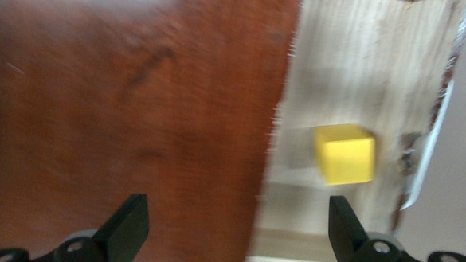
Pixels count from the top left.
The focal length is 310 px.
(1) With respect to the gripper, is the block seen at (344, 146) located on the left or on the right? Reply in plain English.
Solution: Right, as far as I can tell.
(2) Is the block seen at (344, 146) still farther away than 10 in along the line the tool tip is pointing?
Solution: No
